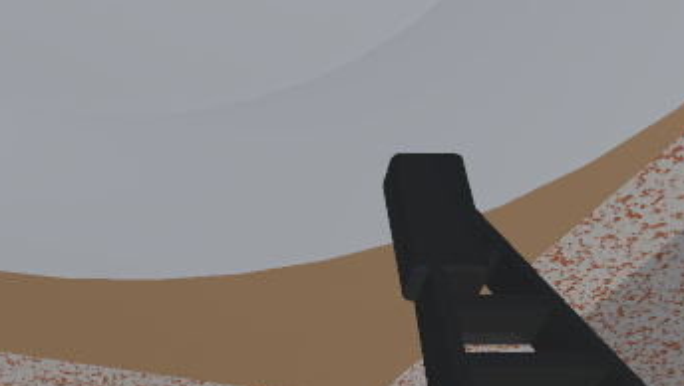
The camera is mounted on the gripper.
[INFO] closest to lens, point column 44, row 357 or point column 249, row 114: Point column 249, row 114.
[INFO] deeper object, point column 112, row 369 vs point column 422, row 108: Point column 112, row 369.
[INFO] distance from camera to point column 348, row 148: 23.5 cm.
